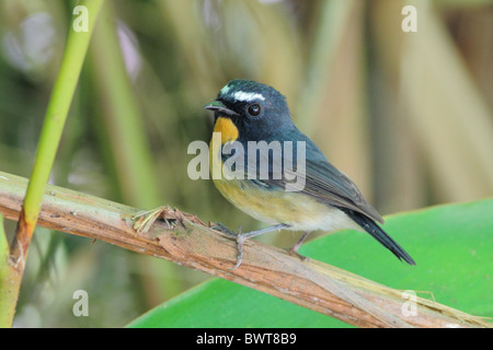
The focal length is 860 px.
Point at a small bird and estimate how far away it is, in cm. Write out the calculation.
Location: (271, 190)
Opposite edges: (209, 103), (413, 263)
Apparent size = sqrt((413 - 209)^2 + (263 - 103)^2) = 259 px
Physical size ≈ 10.6 cm
Distance = focal length * physical size / apparent size = 860 * 10.6 / 259 = 35.2 cm
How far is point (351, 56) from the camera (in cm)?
45.6
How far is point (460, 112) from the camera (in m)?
0.46
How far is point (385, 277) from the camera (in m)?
0.31
